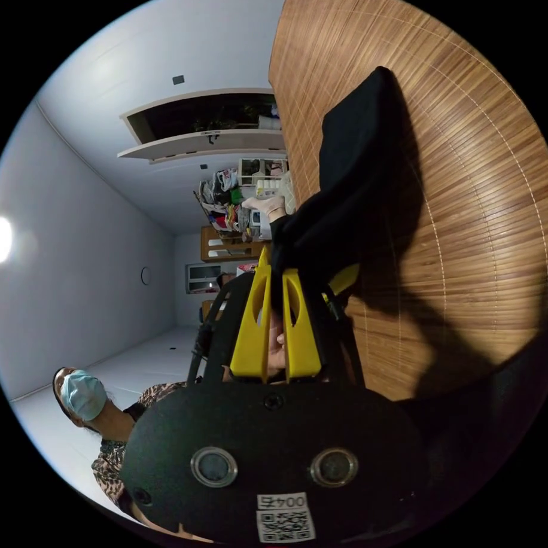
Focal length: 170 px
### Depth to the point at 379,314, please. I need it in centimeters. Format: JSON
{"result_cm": 24.1}

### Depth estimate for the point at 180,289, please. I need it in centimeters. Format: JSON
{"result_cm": 521.9}

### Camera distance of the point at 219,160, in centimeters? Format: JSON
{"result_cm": 236.4}

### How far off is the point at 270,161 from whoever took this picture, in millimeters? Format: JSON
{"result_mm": 2450}

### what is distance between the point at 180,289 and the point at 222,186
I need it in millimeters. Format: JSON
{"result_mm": 4030}

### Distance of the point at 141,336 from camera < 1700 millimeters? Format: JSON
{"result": false}

